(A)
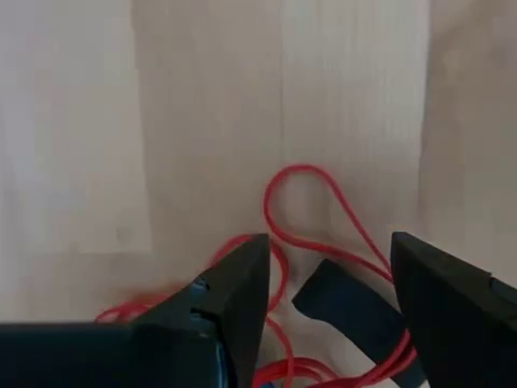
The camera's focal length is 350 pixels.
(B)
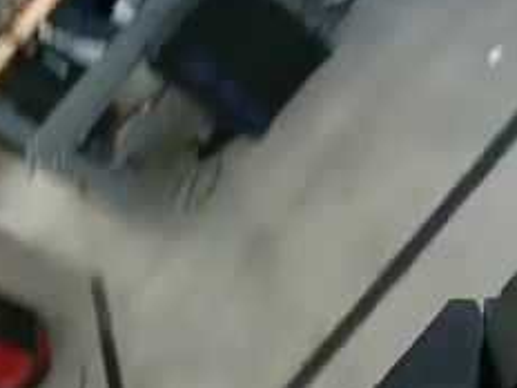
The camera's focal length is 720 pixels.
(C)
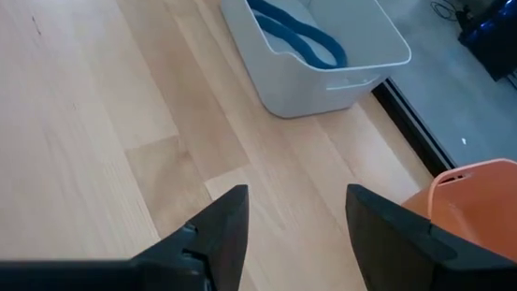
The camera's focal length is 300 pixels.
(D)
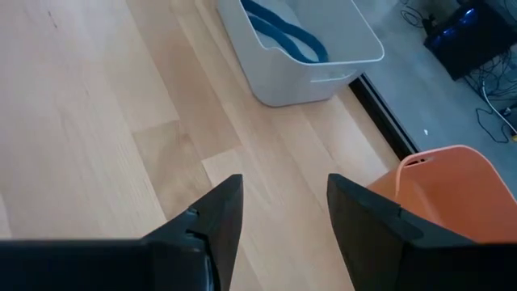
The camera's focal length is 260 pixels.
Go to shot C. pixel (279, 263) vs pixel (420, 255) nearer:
pixel (420, 255)
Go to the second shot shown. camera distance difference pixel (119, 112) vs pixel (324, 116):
0.542 meters
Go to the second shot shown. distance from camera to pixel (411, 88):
2.144 meters
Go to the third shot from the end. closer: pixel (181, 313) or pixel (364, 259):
pixel (364, 259)
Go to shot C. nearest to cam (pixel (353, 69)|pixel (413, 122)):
pixel (353, 69)
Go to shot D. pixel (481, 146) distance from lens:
1.979 meters
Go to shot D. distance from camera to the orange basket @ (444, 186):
0.303 meters
